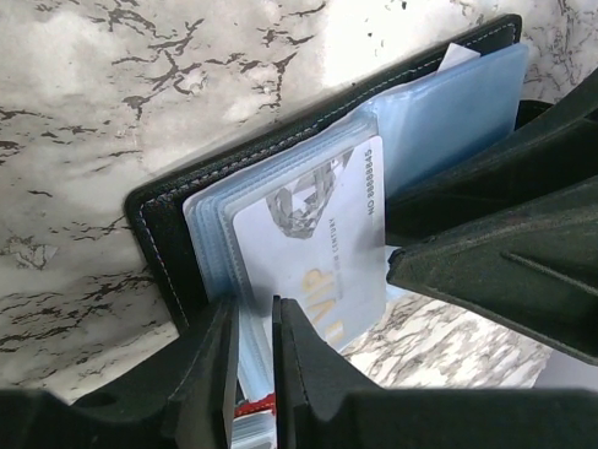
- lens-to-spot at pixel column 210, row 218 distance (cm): 12
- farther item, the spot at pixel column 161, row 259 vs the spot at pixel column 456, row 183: spot at pixel column 456, row 183
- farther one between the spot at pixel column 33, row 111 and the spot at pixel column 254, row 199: spot at pixel column 254, row 199
